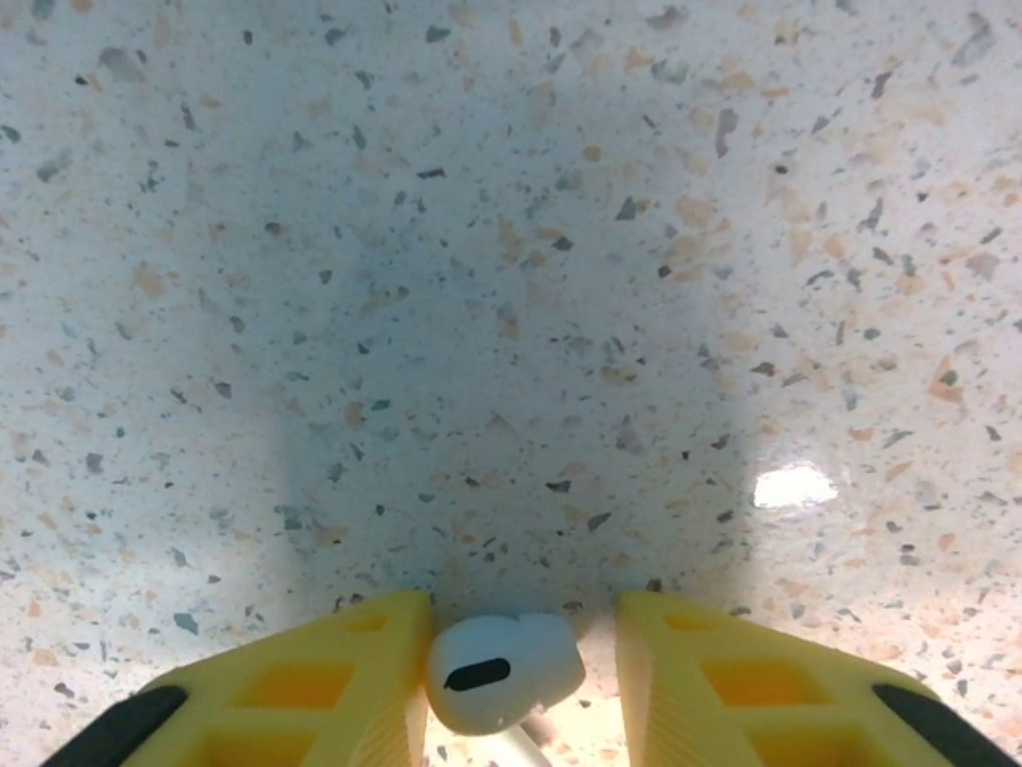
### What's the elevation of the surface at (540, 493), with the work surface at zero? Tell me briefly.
It's 0.0 centimeters up.

